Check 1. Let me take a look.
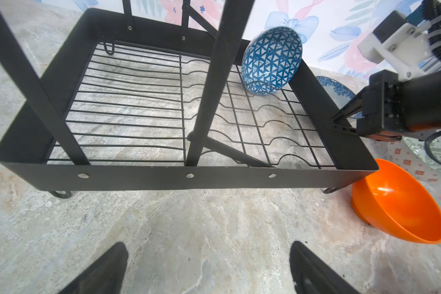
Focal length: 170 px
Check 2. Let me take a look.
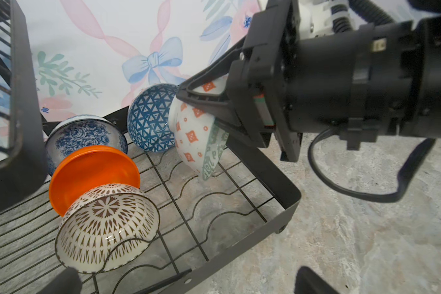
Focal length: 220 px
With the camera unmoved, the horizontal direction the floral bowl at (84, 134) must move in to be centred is right.
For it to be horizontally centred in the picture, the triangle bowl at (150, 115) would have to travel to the right.
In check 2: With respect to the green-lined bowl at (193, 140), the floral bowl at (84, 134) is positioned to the left in the frame.
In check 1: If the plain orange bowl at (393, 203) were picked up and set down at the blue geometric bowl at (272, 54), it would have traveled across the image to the left.
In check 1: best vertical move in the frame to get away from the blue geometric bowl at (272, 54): down
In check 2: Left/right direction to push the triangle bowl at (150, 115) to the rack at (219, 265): right.
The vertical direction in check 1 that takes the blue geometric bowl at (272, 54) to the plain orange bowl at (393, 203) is down.
